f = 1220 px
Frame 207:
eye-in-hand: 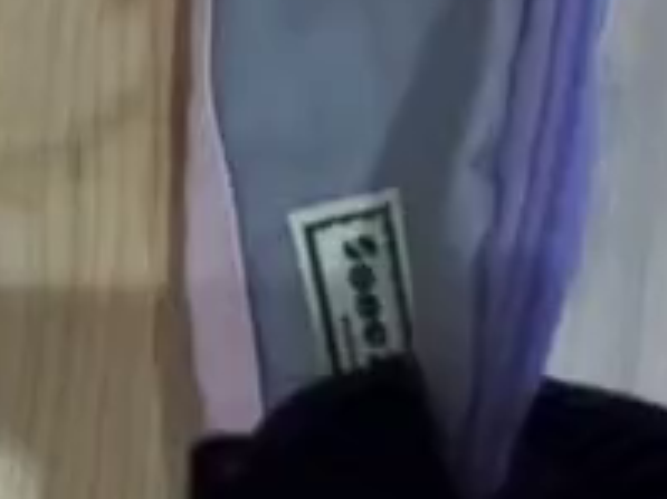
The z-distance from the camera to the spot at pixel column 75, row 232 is 10 inches.
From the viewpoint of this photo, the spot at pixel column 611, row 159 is 12 inches away.
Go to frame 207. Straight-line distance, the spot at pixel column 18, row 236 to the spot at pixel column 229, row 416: 2 inches.
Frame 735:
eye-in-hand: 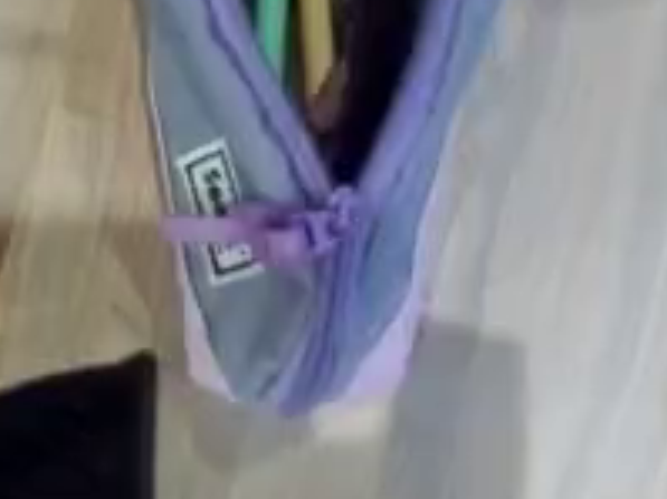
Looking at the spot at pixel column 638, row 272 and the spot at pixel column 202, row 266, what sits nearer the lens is the spot at pixel column 202, row 266.
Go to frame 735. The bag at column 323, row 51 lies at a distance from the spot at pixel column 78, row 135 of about 3 inches.
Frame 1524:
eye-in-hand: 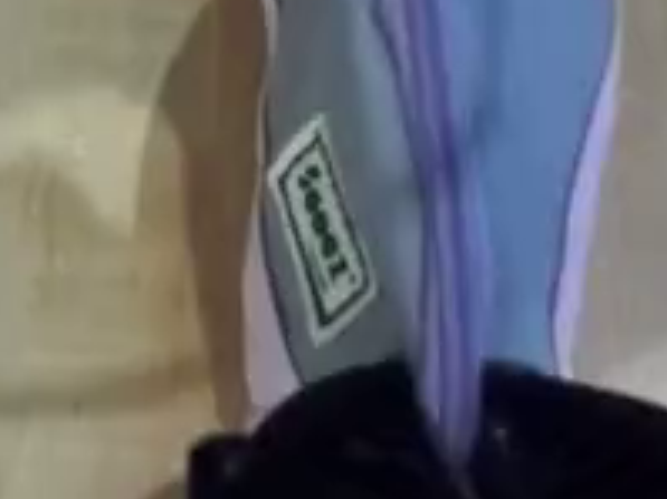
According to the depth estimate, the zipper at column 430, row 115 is 8 inches from the camera.
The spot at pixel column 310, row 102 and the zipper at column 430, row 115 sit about 1 inch from each other.
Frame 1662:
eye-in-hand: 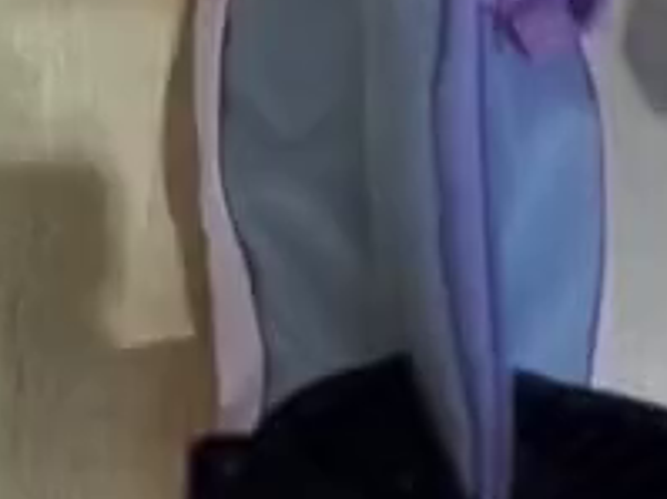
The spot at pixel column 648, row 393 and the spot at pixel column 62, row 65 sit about 6 inches from each other.
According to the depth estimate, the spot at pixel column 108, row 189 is 10 inches from the camera.
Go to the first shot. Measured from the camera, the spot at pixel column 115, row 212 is 10 inches away.
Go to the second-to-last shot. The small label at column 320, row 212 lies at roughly 8 inches from the camera.
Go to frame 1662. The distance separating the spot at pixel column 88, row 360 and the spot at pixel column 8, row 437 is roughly 1 inch.
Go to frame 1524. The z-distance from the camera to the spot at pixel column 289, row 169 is 9 inches.
